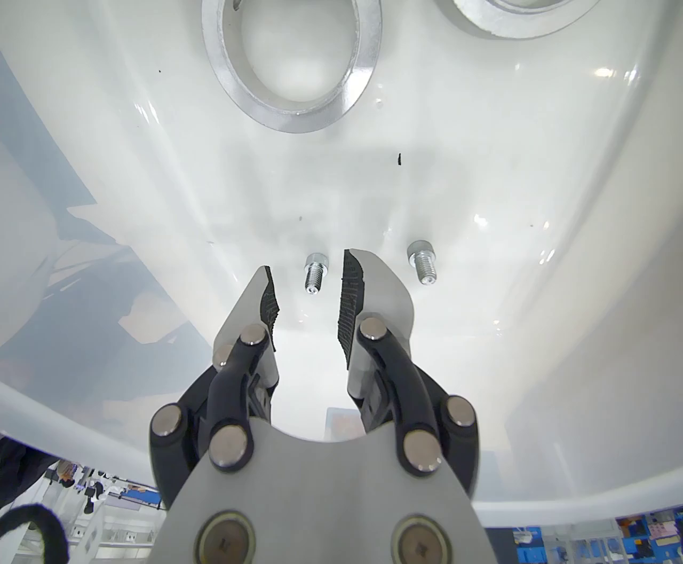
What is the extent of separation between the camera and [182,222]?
0.132 metres

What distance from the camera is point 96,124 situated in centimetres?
9.9

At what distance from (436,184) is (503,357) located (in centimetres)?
15.6

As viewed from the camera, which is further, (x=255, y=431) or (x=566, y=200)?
(x=566, y=200)

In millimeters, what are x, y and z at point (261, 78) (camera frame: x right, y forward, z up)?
(-23, 86, 68)

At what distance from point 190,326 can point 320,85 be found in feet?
0.610

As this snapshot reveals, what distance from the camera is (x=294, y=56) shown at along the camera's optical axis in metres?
0.080

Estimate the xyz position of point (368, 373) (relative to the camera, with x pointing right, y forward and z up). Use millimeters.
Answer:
(13, 80, -31)

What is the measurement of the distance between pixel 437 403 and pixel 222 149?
0.396ft

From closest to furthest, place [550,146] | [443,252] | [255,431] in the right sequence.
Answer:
[255,431]
[550,146]
[443,252]

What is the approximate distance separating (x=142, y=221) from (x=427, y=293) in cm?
16.1

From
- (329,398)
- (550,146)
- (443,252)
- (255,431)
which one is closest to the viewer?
(255,431)

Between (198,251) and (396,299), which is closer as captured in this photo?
(396,299)

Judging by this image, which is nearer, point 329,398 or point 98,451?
point 98,451

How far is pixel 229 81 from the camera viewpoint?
0.245 ft

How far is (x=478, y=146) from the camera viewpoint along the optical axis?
3.60 inches

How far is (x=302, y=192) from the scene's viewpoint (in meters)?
0.114

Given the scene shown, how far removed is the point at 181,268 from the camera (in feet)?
0.509

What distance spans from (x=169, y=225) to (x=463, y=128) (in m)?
0.141

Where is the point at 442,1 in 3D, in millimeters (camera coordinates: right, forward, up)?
(33, 66, 78)

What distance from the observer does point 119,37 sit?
0.079m

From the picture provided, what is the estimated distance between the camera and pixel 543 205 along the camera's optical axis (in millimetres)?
103

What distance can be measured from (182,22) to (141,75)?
0.025 meters
